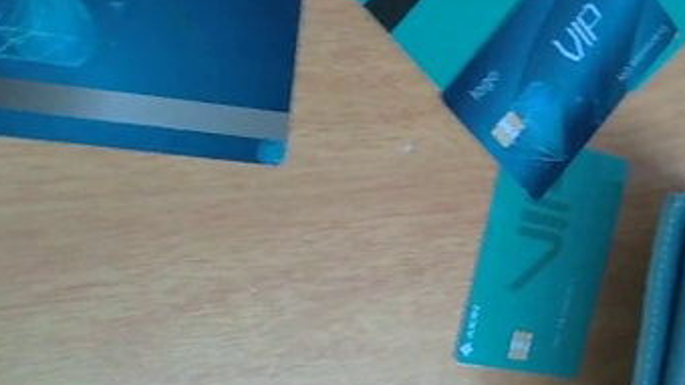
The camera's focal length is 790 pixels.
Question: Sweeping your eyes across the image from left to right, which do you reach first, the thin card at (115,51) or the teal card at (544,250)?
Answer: the thin card

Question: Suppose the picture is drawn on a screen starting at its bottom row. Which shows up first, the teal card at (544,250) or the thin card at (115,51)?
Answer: the teal card

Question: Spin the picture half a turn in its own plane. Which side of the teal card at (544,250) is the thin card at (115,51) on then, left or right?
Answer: right

